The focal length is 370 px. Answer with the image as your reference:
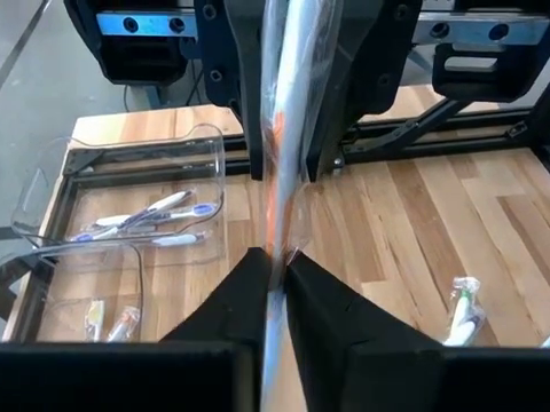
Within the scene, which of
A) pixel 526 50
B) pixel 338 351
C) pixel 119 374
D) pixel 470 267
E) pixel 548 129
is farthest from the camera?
pixel 548 129

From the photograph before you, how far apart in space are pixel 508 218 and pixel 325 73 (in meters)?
0.519

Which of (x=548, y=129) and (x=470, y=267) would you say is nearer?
(x=470, y=267)

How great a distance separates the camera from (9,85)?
222.8 cm

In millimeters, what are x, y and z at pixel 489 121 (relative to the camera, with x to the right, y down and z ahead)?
(342, -135, 622)

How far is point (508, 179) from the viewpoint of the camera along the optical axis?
572 mm

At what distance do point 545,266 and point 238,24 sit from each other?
0.519 m

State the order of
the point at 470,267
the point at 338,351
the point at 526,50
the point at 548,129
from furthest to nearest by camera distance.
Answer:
the point at 548,129, the point at 470,267, the point at 526,50, the point at 338,351

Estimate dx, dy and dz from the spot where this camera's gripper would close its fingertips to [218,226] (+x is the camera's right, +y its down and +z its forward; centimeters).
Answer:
(-8.3, 0.9, 41.8)

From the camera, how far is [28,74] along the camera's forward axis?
229.4cm

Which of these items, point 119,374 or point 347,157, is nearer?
point 119,374

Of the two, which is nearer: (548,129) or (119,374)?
(119,374)

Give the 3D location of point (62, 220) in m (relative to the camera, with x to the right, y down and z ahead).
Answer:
(-0.312, 0.021, 0.517)

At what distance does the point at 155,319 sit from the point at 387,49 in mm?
407

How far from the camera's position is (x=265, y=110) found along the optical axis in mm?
105

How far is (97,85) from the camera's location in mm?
2199

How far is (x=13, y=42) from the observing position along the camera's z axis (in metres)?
2.561

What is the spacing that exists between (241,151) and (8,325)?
15.95 inches

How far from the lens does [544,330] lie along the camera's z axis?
1.419 feet

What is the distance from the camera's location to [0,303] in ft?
1.452

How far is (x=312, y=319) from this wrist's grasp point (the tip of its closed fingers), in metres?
0.035

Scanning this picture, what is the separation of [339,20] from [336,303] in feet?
0.286

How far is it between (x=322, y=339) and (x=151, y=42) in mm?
153

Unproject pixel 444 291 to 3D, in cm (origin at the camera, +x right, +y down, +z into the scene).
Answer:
(20.2, 10.3, 46.4)

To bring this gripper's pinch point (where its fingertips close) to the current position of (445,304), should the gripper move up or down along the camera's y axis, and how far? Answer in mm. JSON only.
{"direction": "down", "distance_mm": 97}

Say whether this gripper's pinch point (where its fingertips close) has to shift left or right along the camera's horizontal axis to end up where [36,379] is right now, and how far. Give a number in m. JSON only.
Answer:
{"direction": "left", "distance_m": 0.023}

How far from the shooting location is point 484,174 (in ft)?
1.902
